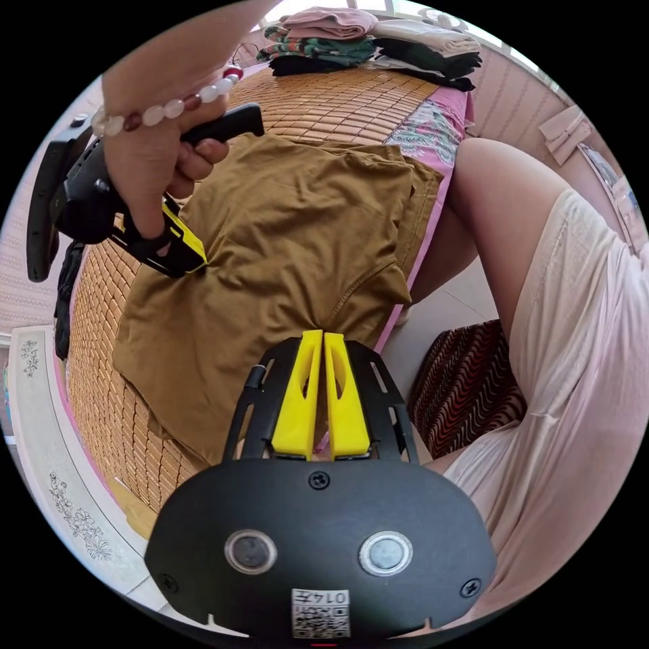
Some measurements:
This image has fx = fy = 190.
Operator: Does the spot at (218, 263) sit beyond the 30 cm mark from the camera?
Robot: no
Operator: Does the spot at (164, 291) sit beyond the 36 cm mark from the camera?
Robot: no
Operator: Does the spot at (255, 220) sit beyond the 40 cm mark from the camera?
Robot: no
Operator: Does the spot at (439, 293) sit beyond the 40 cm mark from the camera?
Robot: yes
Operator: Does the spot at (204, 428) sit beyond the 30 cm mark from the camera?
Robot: no
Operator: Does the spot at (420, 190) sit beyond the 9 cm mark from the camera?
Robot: yes
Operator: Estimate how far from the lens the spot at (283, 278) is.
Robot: 18.7 cm
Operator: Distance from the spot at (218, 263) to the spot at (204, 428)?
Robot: 18.9 cm
